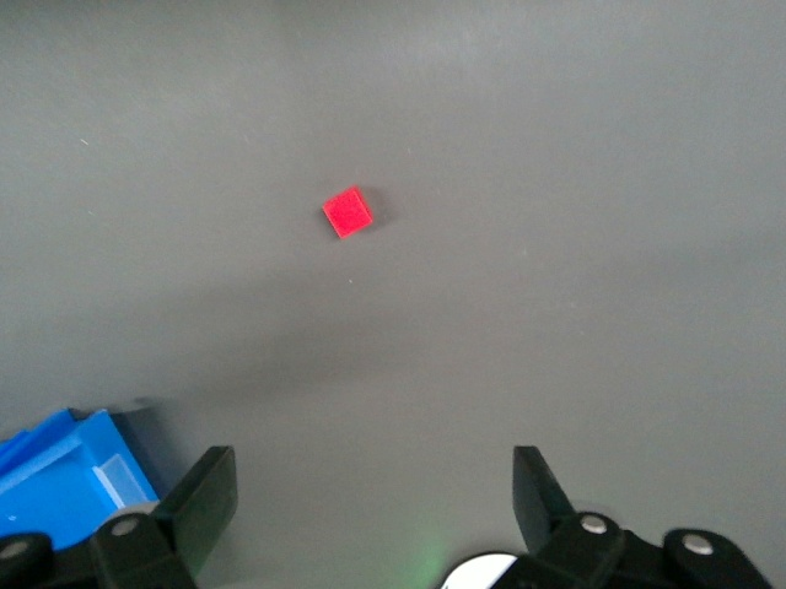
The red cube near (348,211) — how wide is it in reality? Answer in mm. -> 39 millimeters
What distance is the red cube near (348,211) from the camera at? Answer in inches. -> 18.5 inches
